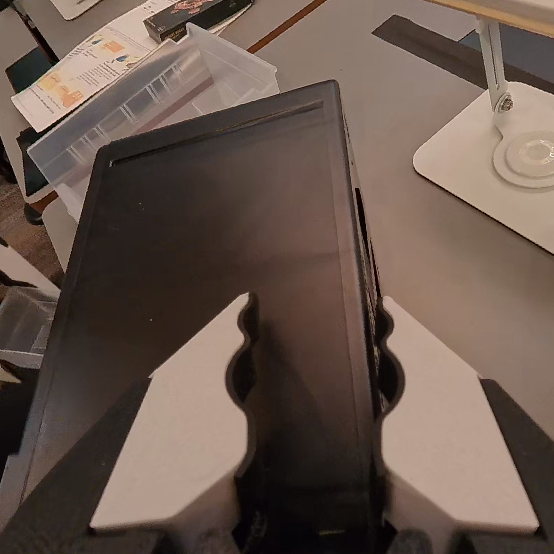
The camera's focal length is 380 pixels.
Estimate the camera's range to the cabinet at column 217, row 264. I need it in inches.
The cabinet at column 217, row 264 sits about 7.3 in away.
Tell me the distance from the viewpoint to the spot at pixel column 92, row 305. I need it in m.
Maybe 0.199 m.
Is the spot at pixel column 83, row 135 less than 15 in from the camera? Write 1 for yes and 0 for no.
0
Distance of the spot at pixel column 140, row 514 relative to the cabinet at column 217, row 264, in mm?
It comes to 133 mm.
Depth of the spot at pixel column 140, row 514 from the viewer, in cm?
Approximately 6.0 cm.
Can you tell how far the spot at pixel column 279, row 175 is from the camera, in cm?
I'd estimate 20.5 cm.
